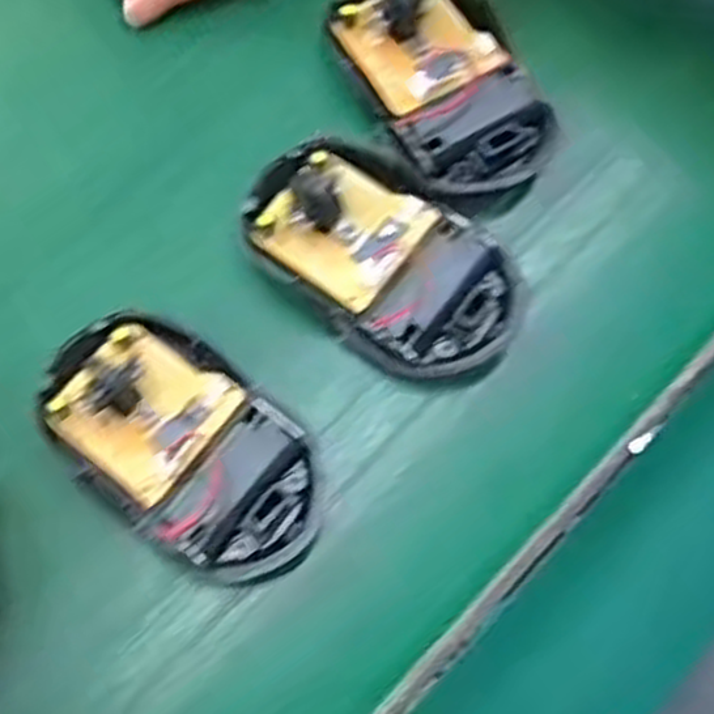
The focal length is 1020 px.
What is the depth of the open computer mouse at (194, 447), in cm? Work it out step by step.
Opposite edges: (63, 344), (304, 556)
Physical size ≈ 10.2 cm
Size in the image = √((304 − 63)² + (556 − 344)²) = 321 px
Depth = focal length × physical size ÷ size in the image = 1020 × 10.2 ÷ 321 = 32.4 cm
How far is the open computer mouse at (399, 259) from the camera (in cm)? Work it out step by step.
Opposite edges: (270, 163), (500, 356)
Physical size ≈ 10.0 cm
Size in the image = √((500 − 270)² + (356 − 163)²) = 300 px
Depth = focal length × physical size ÷ size in the image = 1020 × 10.0 ÷ 300 = 34.0 cm
